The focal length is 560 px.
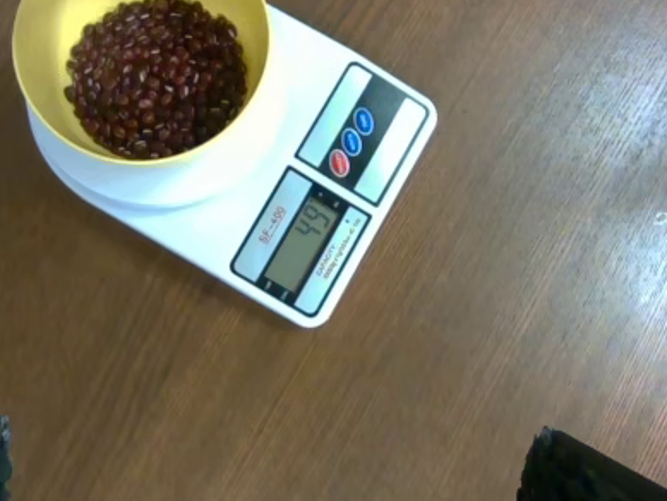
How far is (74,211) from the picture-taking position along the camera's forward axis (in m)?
0.318

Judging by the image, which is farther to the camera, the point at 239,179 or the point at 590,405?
the point at 590,405

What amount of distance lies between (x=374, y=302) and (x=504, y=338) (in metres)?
0.079

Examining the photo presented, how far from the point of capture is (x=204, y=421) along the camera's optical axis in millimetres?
309

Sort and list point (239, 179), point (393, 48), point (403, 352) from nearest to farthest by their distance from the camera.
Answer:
1. point (239, 179)
2. point (403, 352)
3. point (393, 48)

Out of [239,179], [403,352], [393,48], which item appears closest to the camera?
[239,179]

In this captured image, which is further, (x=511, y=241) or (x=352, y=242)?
(x=511, y=241)

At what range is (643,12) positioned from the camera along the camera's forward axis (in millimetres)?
382

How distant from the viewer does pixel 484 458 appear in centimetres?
32.6

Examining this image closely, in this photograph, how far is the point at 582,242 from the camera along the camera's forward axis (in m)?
0.353

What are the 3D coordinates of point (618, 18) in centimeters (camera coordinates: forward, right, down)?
(37.9, 18.2, -15.0)

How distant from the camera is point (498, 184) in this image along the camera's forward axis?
352 mm

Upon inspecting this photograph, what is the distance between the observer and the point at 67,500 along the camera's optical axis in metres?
0.293

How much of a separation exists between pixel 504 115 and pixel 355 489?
24.2 centimetres

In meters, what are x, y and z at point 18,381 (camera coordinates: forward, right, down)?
(0.299, -0.180, 0.075)

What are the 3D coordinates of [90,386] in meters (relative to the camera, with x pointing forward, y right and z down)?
(0.304, -0.139, 0.078)

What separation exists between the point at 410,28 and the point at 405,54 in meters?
0.018

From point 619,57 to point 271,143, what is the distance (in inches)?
9.20

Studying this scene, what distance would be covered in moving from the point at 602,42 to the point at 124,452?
38.7 cm

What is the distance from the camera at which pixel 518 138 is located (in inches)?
14.10

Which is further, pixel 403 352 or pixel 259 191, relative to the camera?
pixel 403 352

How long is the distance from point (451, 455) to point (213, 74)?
249 mm

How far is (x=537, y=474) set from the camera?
102mm
